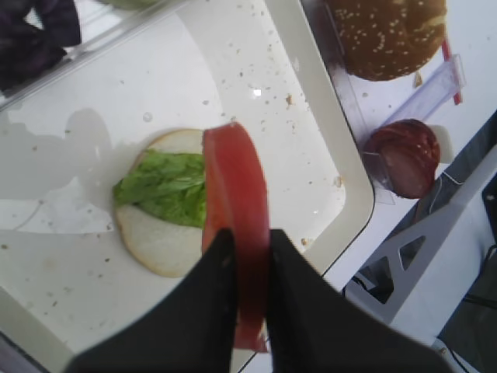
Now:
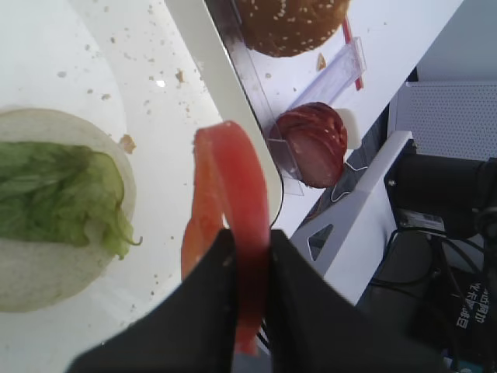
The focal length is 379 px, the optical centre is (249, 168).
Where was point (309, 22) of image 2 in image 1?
[405, 53]
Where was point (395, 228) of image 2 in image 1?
[493, 243]
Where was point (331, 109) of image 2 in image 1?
[425, 126]
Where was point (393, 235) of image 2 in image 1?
[491, 250]
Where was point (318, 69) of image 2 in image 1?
[415, 87]
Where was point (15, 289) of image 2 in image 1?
[169, 259]
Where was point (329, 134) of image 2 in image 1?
[421, 149]
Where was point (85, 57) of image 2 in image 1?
[222, 89]
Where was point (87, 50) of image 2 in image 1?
[223, 84]
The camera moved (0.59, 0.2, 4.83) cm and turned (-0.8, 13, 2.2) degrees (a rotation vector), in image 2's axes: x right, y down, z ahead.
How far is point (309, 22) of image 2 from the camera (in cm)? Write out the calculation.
Match in image 1: (405, 53)
Lens distortion: small
Without the rotation = (405, 53) rotated by (0.8, -13, -2.2) degrees = (308, 51)
Parallax in y = 51 - 22 = 29 px
Pixels from centre = 51 - 168 = -117 px
Depth = (focal length · move down - pixels from centre · move ahead) / parallax = (379 · 0.2 - (-117) · 4.83) / 29 = (75.8 - (-565.11)) / 29 = 640.91 / 29 = 22.1 cm
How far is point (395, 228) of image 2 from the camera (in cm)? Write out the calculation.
Match in image 1: (493, 243)
Lens distortion: small
Without the rotation = (493, 243) rotated by (0.8, -13, -2.2) degrees = (387, 223)
Parallax in x = 387 - 395 = -8 px, too small to triangulate
Depth ≈ 48.4 cm
